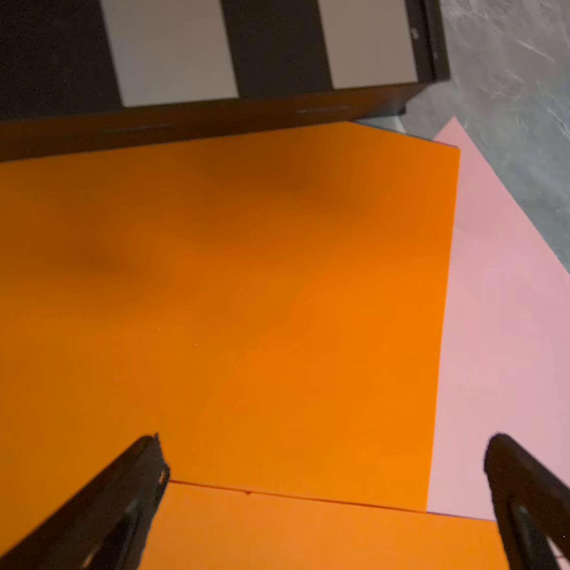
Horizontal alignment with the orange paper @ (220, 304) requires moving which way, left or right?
left

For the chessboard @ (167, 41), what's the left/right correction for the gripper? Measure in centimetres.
left by 5 centimetres

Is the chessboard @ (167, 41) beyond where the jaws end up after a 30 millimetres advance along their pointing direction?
yes

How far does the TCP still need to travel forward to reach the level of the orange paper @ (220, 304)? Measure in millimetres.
about 64 millimetres

